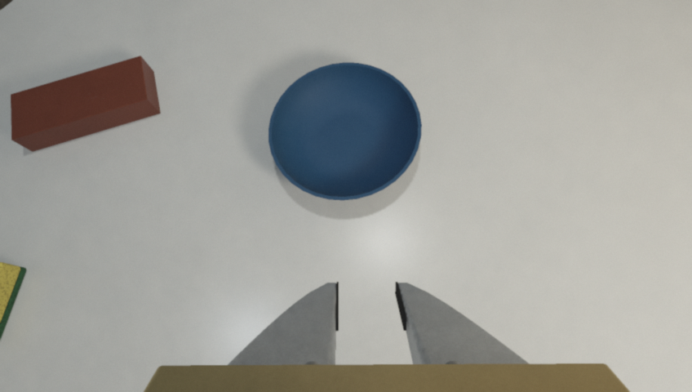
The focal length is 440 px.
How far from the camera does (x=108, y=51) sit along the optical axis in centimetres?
46.7

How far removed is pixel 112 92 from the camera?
41.6 cm

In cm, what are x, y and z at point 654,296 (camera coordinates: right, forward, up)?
(23.6, 34.1, -7.7)

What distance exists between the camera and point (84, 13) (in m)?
0.487

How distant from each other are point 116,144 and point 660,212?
48.6cm

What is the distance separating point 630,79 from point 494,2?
146 mm

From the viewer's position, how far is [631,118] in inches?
15.39

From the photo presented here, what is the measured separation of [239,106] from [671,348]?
409mm

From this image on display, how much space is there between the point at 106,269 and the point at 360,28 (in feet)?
1.074

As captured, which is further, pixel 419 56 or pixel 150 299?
pixel 419 56

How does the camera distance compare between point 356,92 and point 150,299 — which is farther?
point 356,92

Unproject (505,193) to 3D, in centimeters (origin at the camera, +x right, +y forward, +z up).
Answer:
(13.6, 37.8, 0.2)

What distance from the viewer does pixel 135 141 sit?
0.427 m

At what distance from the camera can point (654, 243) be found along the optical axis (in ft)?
1.161

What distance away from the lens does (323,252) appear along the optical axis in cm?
37.5

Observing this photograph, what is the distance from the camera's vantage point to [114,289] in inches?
14.98

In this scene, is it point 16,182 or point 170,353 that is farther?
point 16,182

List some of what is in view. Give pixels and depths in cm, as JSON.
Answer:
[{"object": "block", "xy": [84, 104], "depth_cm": 41.4}, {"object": "bowl", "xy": [344, 131], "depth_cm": 40.7}]
